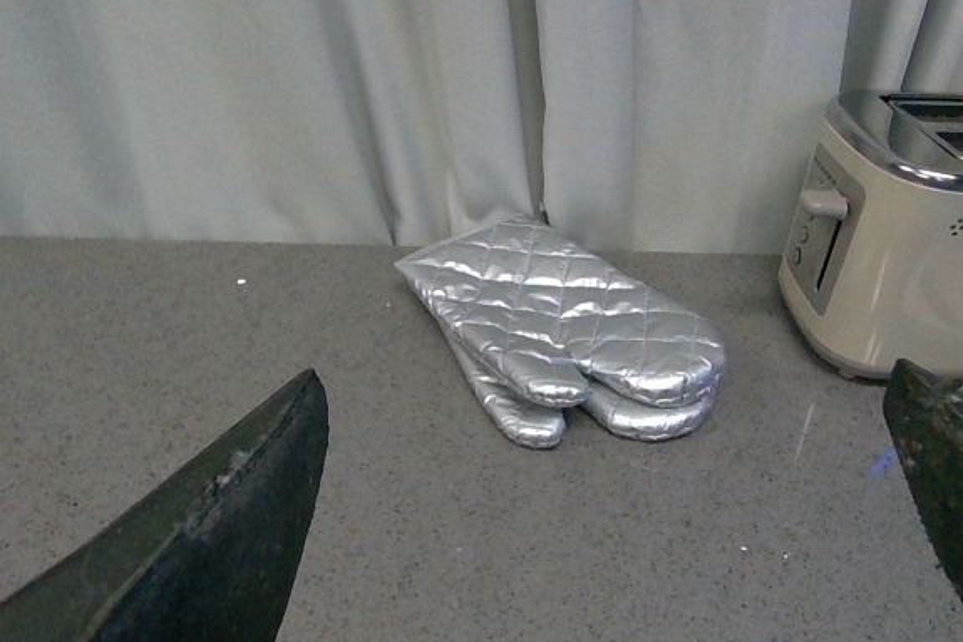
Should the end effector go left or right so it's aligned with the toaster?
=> right
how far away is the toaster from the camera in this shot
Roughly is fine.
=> approx. 0.44 meters
